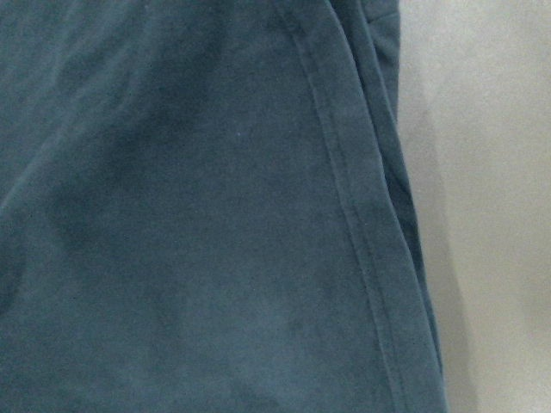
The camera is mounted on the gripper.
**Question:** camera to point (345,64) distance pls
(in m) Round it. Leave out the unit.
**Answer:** 0.17

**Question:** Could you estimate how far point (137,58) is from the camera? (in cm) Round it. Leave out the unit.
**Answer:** 19

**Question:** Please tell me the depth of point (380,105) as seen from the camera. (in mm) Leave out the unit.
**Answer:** 168

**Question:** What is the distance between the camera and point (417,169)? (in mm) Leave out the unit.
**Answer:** 174

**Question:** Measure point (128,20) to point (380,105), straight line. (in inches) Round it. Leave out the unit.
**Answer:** 5

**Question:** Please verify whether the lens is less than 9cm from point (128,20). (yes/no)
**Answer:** No

